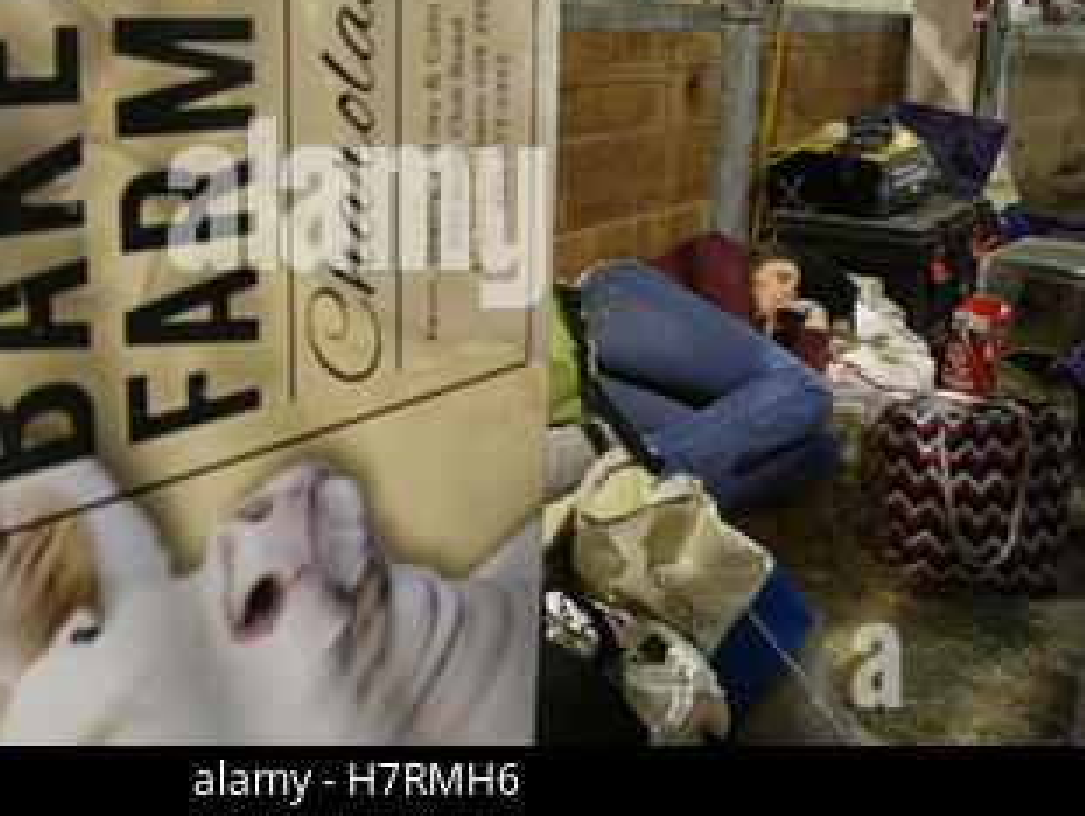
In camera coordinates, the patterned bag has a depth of 9.6 feet.
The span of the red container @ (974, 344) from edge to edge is 0.4 feet.
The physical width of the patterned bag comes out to 1.5 feet.
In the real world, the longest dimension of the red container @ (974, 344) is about 0.8 feet.
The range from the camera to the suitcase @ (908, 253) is 13.3 feet.
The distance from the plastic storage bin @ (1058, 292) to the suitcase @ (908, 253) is 1.6 feet.
